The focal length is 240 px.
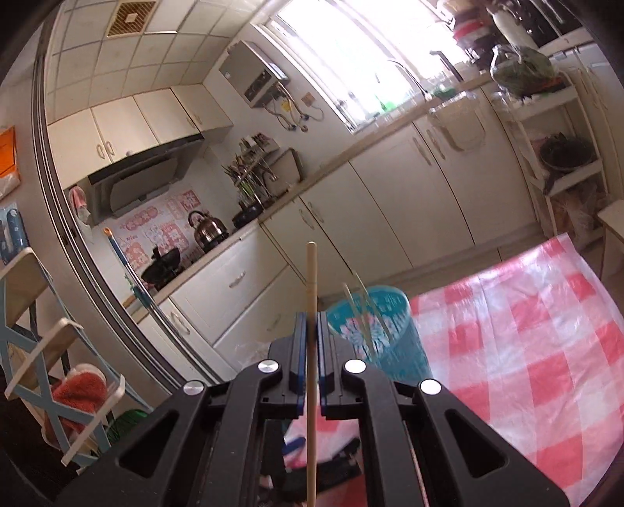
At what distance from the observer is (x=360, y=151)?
102.5 centimetres

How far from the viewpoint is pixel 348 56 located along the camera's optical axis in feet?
3.898

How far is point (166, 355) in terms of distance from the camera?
2.995 feet

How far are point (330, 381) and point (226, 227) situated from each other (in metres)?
1.833

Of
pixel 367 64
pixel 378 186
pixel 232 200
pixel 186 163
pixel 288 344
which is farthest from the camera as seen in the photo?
pixel 232 200

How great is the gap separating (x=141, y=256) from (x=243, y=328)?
943mm

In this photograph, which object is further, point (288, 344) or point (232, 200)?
point (232, 200)

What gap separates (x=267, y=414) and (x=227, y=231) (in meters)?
1.666

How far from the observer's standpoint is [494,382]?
0.199 m

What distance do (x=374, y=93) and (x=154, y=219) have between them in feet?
5.998

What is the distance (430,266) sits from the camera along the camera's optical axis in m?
1.178

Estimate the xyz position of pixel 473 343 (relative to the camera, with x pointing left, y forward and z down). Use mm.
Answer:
(-231, 272, 118)

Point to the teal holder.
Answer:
(390, 343)

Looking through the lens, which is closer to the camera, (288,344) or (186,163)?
(288,344)

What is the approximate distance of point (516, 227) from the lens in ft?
2.701

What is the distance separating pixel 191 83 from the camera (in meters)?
1.566

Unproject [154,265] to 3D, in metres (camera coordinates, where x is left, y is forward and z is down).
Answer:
(0.885, 1.140, 0.022)

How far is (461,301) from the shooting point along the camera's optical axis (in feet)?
1.161
